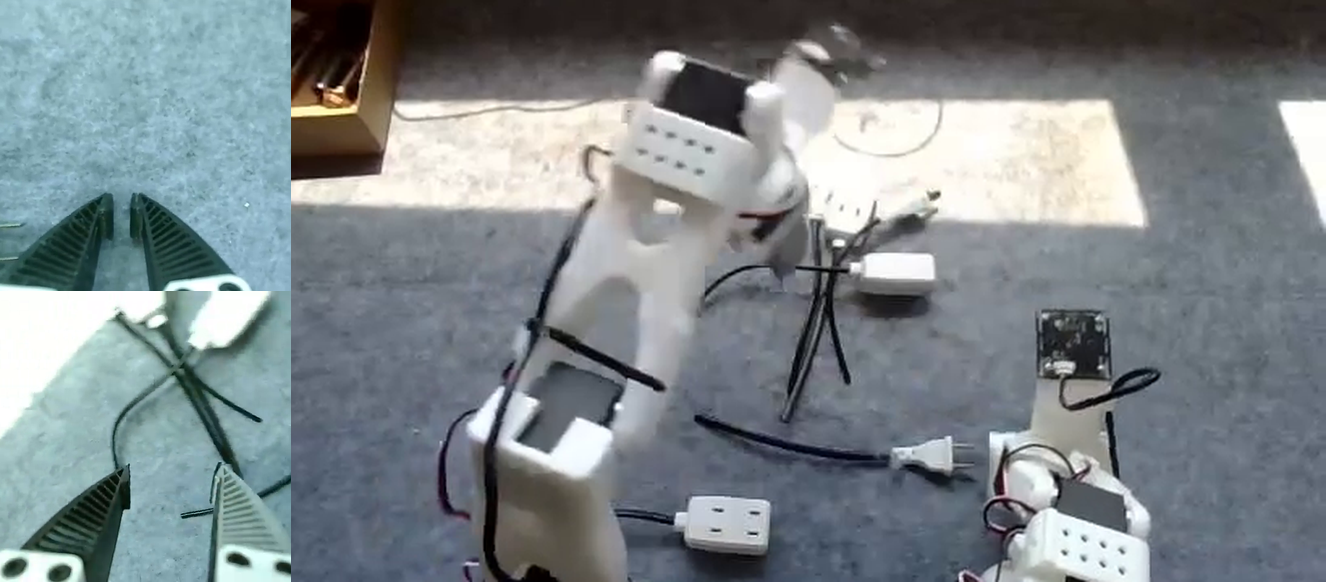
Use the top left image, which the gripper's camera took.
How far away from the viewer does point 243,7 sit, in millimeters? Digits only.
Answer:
127
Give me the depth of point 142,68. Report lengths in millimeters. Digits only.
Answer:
120
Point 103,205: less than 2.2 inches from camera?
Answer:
no
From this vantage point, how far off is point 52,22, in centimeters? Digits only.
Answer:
11.6
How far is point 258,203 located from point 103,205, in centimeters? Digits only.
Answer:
6.8
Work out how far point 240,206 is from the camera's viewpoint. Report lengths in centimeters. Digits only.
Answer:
12.4
